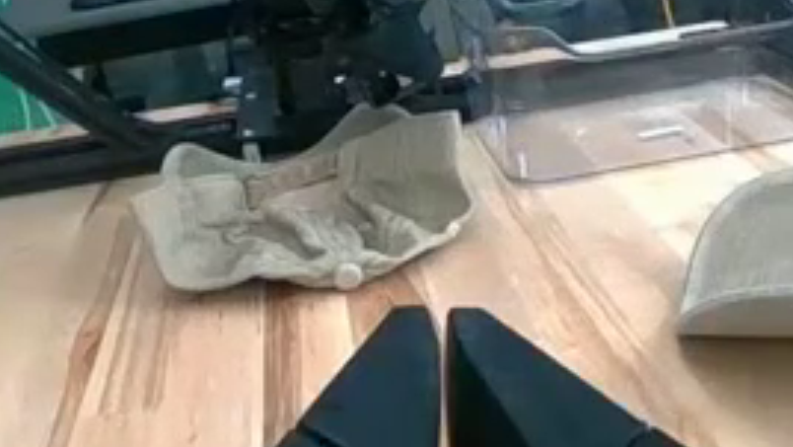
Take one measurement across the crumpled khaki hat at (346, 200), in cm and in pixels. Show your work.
True size ≈ 20.0 cm
Opposite edges: (147, 242), (462, 176)
Size in the image = sqrt((462 - 147)^2 + (242 - 176)^2) = 322 px
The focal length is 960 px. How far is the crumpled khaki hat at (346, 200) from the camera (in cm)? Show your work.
Distance from the camera = focal length * true size / size in the image = 960 * 20.0 / 322 = 59.6 cm
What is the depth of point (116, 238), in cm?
65.4
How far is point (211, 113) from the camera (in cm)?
83.3
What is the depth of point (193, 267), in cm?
58.2
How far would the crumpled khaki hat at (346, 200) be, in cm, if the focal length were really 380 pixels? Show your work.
Distance from the camera = focal length * true size / size in the image = 380 * 20.0 / 322 = 23.6 cm
